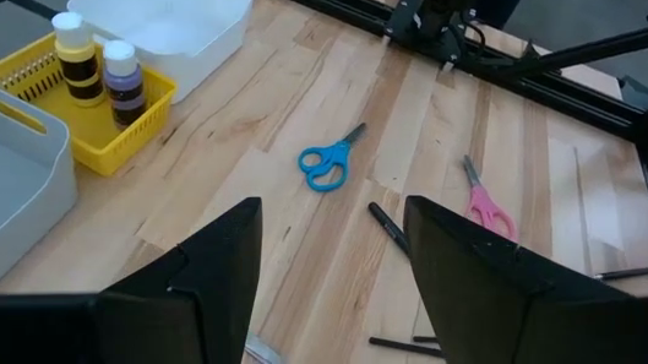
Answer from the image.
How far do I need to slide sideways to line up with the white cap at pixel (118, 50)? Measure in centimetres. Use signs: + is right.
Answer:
-17.7
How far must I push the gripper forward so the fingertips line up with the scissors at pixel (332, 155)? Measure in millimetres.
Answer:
328
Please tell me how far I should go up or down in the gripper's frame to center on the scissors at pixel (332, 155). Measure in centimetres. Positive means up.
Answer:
-10.8
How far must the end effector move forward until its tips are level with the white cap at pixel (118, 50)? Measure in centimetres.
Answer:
26.4
